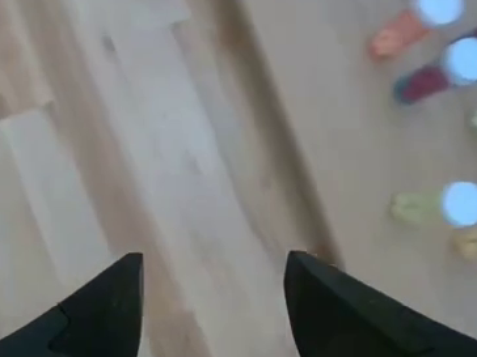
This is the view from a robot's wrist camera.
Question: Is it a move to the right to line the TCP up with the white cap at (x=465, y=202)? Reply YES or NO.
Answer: YES

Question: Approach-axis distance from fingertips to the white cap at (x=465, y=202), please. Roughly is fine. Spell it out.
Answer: One hundred thirty-four millimetres

